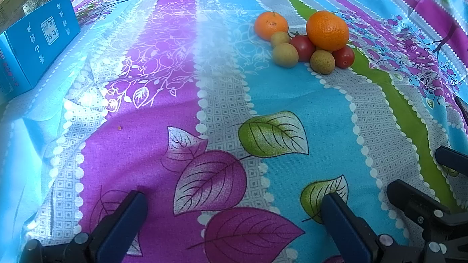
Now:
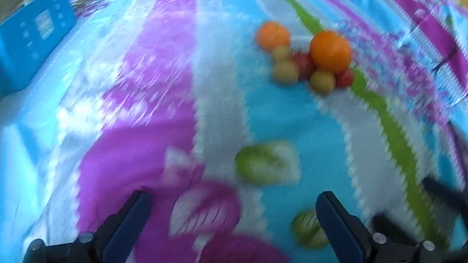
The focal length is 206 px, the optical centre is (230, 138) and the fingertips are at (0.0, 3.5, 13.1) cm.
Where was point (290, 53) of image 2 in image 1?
[288, 37]
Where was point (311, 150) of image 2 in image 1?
[316, 123]
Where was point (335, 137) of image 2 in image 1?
[340, 109]
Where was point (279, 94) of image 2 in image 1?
[280, 74]
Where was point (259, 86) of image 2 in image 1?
[259, 69]
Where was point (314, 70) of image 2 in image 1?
[313, 51]
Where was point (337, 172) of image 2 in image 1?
[345, 142]
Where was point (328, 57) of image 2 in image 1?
[325, 34]
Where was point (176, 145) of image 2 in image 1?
[177, 125]
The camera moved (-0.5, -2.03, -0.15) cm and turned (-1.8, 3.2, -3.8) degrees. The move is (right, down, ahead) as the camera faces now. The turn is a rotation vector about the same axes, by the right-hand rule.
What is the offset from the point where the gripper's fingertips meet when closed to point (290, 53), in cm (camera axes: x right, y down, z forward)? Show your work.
Match in image 1: (288, 37)
Lens distortion: too large to triangulate
Estimated depth ≈ 19.9 cm
Right of the camera ≈ 6.4 cm
Down from the camera ≈ -9.1 cm
Offset = (right, down, depth) − fingertips = (6.4, -9.1, 19.9) − (0.0, 3.5, 13.1) = (6.4, -12.6, 6.8) cm
Is that point where the fingertips would close? no
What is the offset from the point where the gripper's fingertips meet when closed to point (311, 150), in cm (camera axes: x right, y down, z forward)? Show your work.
Match in image 1: (316, 123)
Lens distortion: small
Without the rotation = (316, 123) rotated by (1.8, -3.2, 3.8) degrees = (304, 122)
Shift in y = 122 − 150 = -28 px
Pixels from centre = 122 − 138 = -16 px
Depth = (focal length × move down − pixels from centre × move ahead) / shift = (206 × (-2.03) − (-16) × (-0.15)) / (-28) = (-418.18 − 2.4) / (-28) = -420.58 / (-28) = 15.0 cm
Right of the camera ≈ 6.2 cm
Down from the camera ≈ 0.9 cm
Offset = (right, down, depth) − fingertips = (6.2, 0.9, 15.0) − (0.0, 3.5, 13.1) = (6.2, -2.6, 1.9) cm
Is that point where the fingertips would close? no
